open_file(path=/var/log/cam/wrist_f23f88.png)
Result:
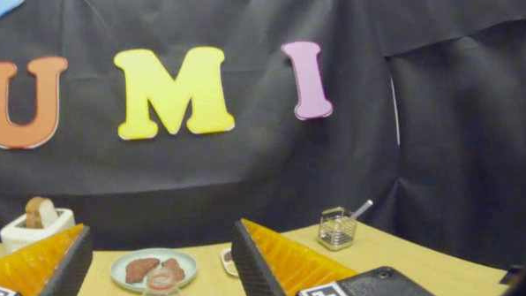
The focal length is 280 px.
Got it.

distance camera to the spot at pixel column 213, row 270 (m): 0.629
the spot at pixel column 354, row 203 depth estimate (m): 1.055
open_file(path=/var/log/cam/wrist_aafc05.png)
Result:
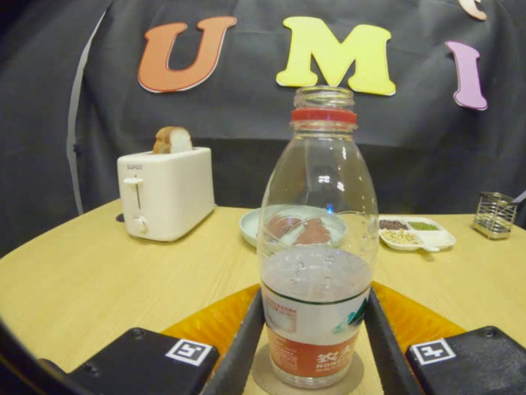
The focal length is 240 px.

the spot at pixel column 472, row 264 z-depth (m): 0.271
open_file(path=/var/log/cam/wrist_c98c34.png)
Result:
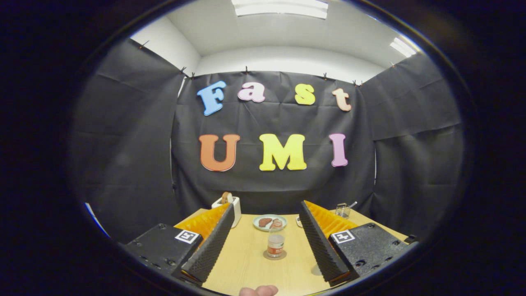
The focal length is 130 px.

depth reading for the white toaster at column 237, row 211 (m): 0.733
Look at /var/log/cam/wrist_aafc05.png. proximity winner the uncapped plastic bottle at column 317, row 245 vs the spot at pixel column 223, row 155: uncapped plastic bottle at column 317, row 245
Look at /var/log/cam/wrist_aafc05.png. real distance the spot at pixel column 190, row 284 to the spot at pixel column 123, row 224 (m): 0.300
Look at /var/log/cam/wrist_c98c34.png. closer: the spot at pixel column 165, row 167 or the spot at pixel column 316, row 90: spot at pixel column 165, row 167
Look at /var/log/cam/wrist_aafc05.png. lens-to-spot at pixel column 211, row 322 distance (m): 0.103
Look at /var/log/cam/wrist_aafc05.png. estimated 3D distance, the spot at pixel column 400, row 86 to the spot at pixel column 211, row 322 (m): 0.731
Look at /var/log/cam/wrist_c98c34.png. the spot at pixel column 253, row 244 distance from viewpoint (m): 0.467
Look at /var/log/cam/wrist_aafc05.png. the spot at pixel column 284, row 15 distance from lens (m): 0.526
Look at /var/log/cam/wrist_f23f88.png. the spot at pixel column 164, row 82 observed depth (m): 0.752
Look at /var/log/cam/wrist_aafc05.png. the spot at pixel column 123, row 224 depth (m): 0.489
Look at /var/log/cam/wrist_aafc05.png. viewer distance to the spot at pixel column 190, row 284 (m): 0.302
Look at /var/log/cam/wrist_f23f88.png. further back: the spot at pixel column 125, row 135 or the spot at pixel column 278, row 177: spot at pixel column 278, row 177
